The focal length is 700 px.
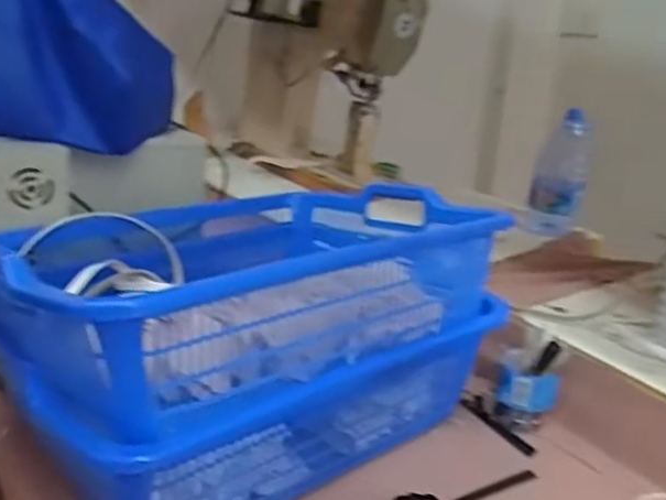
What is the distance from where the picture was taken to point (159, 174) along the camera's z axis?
36.93 inches

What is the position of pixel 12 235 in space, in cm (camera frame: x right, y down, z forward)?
(-35.8, -1.7, 77.5)

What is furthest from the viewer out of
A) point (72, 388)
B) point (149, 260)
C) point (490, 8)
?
point (490, 8)

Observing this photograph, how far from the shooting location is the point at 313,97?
1.74m

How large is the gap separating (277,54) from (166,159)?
829 millimetres

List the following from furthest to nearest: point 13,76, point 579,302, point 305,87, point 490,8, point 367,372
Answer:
point 490,8 → point 305,87 → point 579,302 → point 13,76 → point 367,372

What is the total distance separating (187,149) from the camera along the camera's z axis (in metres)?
0.97

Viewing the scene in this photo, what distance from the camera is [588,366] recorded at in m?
1.04

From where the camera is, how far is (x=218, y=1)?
1742 mm

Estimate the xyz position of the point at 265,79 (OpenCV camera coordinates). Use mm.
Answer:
(-166, -419, 1730)

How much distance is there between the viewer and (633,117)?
2520 mm

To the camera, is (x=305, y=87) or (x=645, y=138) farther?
(x=645, y=138)

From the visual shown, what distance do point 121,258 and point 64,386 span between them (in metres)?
0.33

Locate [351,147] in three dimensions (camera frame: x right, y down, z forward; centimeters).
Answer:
(4.2, -23.3, 159.3)

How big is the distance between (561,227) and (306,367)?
2.742ft

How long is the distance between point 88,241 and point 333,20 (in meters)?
0.91

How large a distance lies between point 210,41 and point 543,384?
130.1 centimetres

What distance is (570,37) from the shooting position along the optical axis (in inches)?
95.67

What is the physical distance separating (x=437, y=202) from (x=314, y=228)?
227mm

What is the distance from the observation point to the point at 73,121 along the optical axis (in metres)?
0.85

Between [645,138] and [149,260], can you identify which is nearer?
[149,260]

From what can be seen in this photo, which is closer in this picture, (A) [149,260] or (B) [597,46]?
(A) [149,260]

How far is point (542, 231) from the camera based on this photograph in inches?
53.95
